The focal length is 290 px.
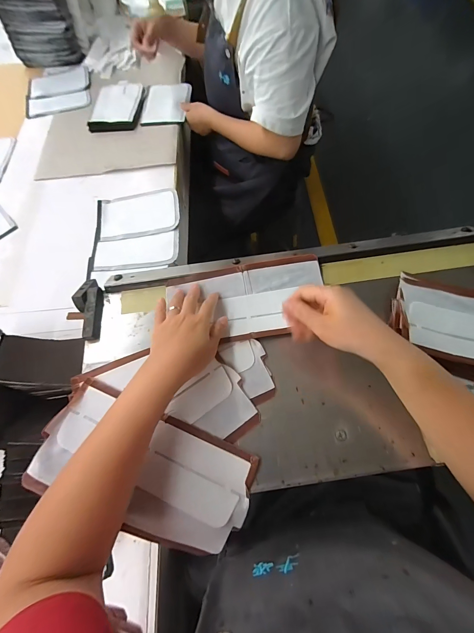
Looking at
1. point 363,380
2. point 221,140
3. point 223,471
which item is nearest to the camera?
point 223,471

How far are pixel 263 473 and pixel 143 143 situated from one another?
0.825m

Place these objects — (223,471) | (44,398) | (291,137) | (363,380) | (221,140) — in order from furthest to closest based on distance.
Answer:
(221,140)
(291,137)
(44,398)
(363,380)
(223,471)

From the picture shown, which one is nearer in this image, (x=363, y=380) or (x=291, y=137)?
(x=363, y=380)

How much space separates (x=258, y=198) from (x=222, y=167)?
0.469 ft

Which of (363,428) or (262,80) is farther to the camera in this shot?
(262,80)

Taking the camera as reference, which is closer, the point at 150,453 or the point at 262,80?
the point at 150,453

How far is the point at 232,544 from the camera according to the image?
1.020 feet

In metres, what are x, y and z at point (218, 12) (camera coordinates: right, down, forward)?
(-0.041, -0.694, 0.664)

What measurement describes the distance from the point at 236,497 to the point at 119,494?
12.1cm

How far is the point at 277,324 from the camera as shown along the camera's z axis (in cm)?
39.2

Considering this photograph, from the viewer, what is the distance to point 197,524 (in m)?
0.311

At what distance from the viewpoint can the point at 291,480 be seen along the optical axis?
32.0cm

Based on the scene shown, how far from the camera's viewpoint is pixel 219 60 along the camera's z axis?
26.04 inches

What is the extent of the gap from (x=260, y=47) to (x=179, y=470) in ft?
2.377

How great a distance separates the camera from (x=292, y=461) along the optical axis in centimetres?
32.9

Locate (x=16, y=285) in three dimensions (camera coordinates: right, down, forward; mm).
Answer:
(-461, -64, 606)

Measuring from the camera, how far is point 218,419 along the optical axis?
350 mm

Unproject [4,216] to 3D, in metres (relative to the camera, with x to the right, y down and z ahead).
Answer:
(-0.543, -0.234, 0.680)

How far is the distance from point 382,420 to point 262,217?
1.148 metres

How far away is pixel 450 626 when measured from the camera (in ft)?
0.550

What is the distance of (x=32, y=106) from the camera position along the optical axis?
858mm

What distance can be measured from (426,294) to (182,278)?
0.335 m
